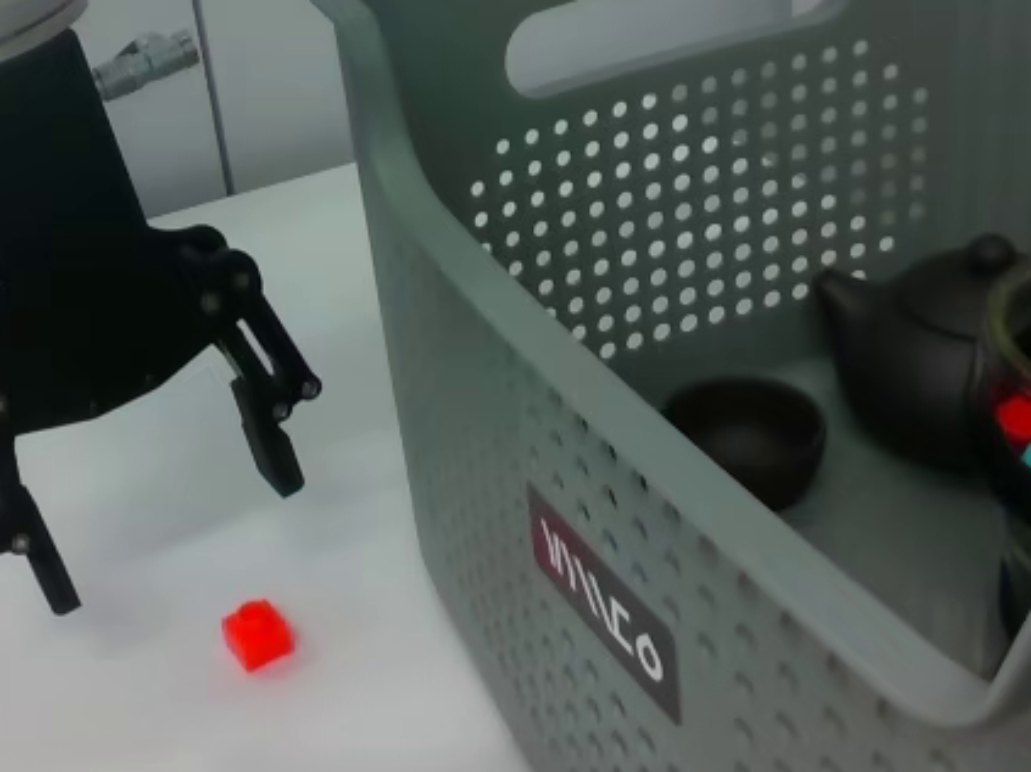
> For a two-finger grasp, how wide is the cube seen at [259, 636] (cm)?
1.9 centimetres
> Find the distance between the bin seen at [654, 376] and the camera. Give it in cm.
49.2 centimetres
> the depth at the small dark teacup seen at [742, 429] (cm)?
46.4 centimetres
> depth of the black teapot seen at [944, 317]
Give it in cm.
44.6 centimetres
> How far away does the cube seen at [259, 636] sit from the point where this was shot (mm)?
427 millimetres
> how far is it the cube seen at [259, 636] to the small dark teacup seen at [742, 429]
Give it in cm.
16.4 centimetres
